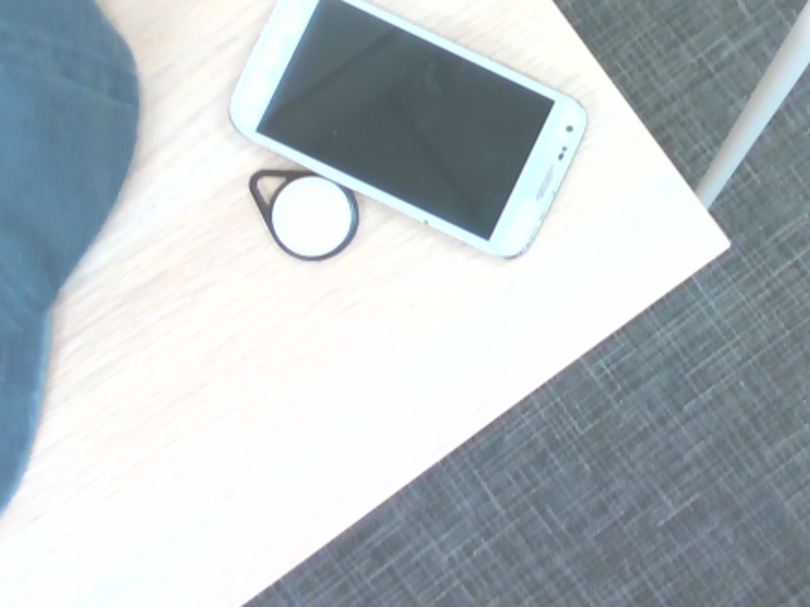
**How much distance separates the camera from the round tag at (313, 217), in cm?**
44

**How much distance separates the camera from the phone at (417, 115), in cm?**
43

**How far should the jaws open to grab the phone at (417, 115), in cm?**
7

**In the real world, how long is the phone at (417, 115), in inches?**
5

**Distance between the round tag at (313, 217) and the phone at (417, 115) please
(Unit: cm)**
6

